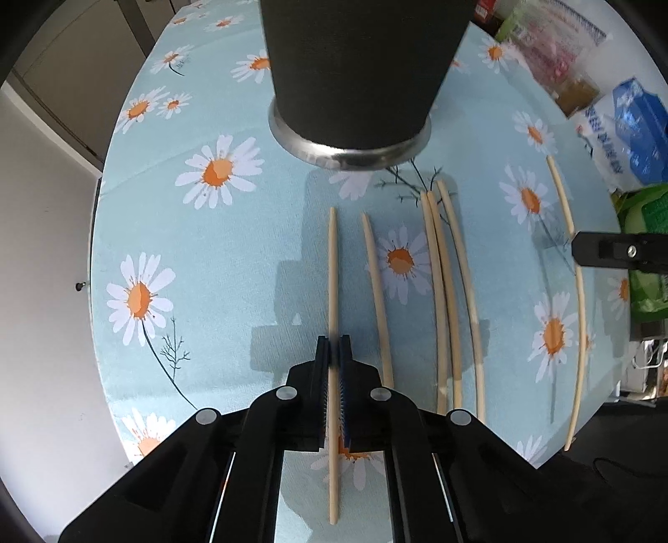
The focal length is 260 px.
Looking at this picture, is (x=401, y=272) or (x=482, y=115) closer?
(x=401, y=272)

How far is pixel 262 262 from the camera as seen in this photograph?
0.139m

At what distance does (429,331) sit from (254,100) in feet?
0.688

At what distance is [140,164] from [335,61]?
0.173 m

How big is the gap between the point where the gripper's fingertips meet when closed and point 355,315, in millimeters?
20

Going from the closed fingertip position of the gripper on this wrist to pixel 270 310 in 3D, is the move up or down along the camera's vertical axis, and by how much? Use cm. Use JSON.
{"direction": "up", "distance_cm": 1.8}

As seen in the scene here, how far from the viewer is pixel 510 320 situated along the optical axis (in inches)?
5.42

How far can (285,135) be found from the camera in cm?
14.9

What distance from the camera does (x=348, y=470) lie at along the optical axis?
119mm

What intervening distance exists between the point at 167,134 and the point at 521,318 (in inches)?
11.90

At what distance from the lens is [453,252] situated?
14.4 cm

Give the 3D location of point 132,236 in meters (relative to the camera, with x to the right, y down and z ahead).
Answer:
(-0.143, -0.031, 0.138)

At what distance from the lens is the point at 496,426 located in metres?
0.125

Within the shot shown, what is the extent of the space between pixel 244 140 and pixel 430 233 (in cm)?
13.9

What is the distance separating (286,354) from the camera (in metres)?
0.131

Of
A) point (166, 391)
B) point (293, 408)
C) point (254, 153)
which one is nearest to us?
point (293, 408)

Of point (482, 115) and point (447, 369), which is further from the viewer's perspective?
point (482, 115)

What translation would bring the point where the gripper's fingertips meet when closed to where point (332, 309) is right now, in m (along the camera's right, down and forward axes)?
(-0.002, -0.019, 0.004)

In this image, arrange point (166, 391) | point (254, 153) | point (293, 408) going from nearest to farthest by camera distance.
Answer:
point (293, 408), point (166, 391), point (254, 153)

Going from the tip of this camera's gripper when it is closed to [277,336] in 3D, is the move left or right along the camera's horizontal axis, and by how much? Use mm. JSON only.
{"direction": "left", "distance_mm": 30}

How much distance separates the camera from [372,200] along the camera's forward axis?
14.8 centimetres

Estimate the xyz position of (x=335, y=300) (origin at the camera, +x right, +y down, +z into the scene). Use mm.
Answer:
(0, 11, 136)

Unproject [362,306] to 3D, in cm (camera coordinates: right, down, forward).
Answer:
(1.4, 1.4, 13.7)

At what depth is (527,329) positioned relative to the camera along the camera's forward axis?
0.137m

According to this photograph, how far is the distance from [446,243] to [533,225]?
0.086 m

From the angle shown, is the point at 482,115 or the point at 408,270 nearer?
the point at 408,270
